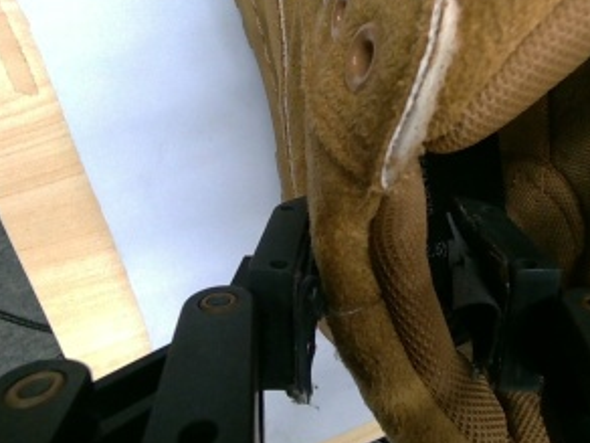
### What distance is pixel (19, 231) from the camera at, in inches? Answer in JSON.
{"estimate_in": 8.5}

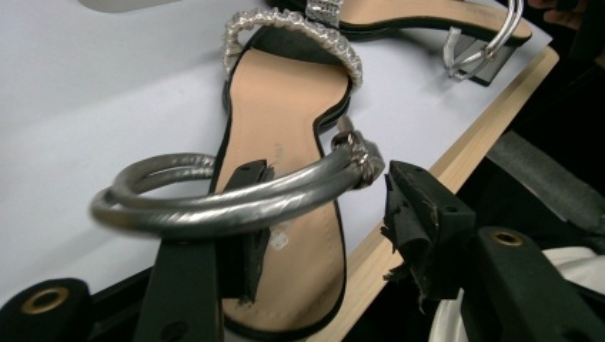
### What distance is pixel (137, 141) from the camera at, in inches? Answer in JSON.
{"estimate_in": 6.8}

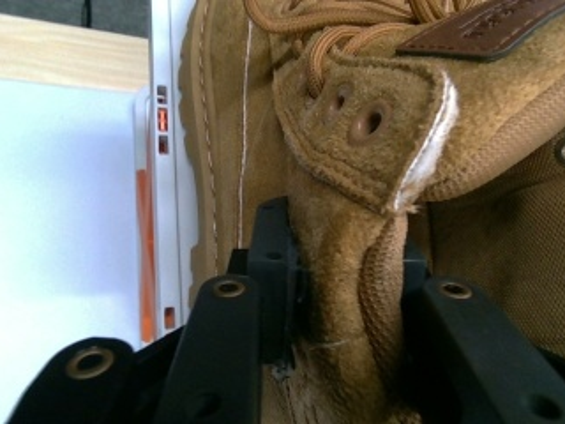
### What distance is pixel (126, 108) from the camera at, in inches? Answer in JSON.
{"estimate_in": 14.0}

